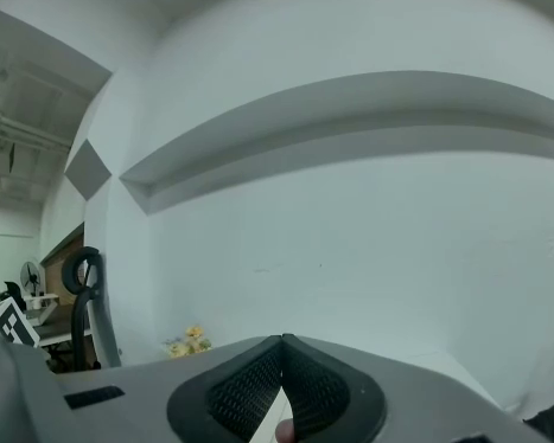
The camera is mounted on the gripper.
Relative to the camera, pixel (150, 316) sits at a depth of 64.6 cm.
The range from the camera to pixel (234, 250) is 55.9 cm.
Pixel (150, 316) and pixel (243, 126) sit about 86.4 cm from each other.
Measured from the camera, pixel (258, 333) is 48.2 cm away.
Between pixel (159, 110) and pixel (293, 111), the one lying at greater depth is pixel (159, 110).
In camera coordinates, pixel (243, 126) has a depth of 52.1 cm.
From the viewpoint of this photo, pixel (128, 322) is 55.1 cm away.
